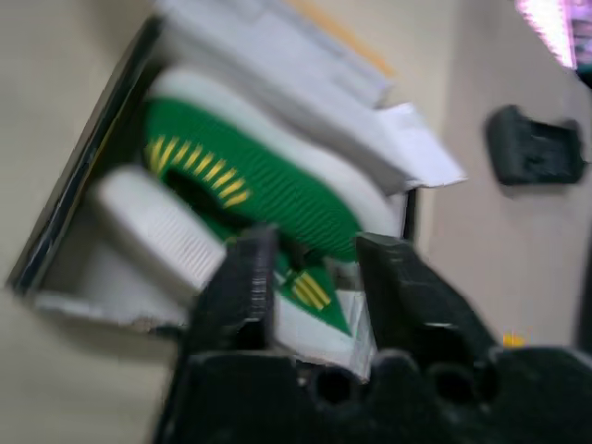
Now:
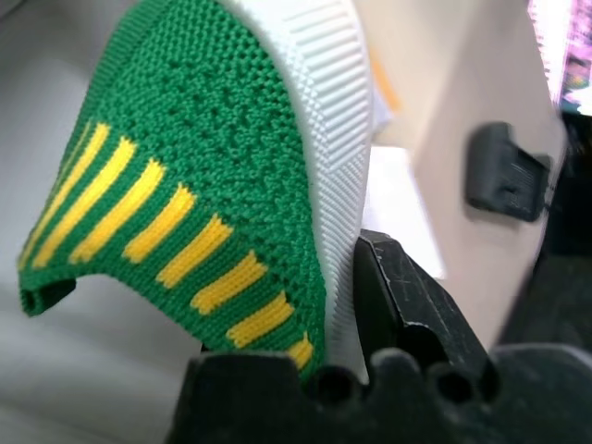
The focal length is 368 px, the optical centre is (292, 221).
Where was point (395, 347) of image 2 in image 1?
on the gripper
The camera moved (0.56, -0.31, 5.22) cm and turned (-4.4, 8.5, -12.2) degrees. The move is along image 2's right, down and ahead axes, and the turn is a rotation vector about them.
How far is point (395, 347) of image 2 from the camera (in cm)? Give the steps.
Match in image 1: it moves with the camera, so can't triangulate
Estimated depth ≈ 6.5 cm
